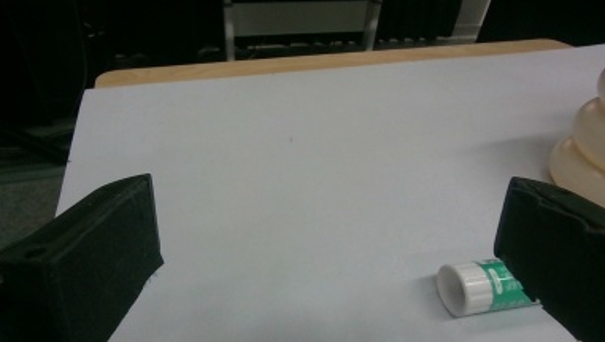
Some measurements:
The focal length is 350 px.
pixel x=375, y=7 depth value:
174.9 cm.
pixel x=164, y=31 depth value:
164.1 cm.
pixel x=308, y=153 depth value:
28.8 cm.
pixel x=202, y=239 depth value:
21.0 cm.
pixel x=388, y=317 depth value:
17.8 cm.
